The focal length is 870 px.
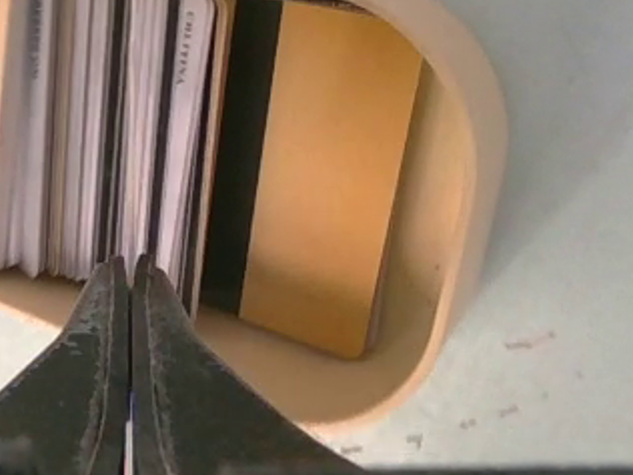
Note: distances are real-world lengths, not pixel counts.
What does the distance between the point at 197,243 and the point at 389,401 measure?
0.203ft

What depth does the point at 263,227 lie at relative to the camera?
0.755 feet

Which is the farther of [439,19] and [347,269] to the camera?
[347,269]

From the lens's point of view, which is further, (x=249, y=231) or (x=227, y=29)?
(x=249, y=231)

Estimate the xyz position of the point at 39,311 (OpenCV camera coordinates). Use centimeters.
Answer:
(-7.8, 2.1, 23.4)

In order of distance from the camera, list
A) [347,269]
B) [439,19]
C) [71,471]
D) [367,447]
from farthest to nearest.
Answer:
[367,447]
[347,269]
[439,19]
[71,471]

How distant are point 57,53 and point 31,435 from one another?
0.162m

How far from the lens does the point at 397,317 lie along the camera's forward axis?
9.18 inches

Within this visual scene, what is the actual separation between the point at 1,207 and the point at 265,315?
0.079 m

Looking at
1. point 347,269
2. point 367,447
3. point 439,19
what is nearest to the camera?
point 439,19

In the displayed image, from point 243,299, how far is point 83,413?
6.14 inches

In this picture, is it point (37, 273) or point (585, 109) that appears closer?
point (585, 109)

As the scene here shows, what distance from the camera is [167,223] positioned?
22.6 centimetres

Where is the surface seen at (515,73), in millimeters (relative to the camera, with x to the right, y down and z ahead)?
(44, -38, 209)

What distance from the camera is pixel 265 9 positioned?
211mm

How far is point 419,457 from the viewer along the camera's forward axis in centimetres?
24.7

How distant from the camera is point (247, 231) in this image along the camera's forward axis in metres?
0.233

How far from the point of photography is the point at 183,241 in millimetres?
227

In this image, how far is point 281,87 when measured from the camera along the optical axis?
217 millimetres

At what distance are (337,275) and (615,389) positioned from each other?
6.9 centimetres

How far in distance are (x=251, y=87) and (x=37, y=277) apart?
3.30 inches

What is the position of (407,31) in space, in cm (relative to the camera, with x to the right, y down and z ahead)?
(1.7, -4.1, 17.4)

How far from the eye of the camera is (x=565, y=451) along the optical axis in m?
0.231
